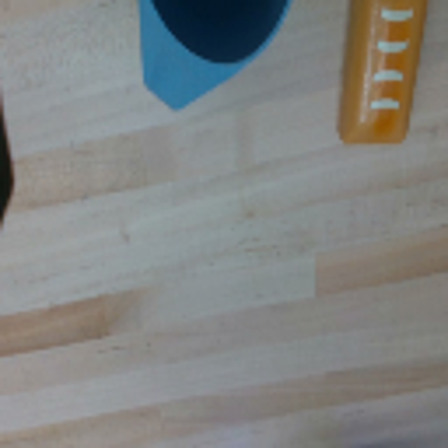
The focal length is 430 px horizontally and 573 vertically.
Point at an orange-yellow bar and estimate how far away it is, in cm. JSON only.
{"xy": [386, 36], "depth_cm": 29.1}
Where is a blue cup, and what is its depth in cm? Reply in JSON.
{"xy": [190, 47], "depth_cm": 22.1}
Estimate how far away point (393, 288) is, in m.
0.398
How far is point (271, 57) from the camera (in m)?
0.320
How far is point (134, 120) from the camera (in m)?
0.337
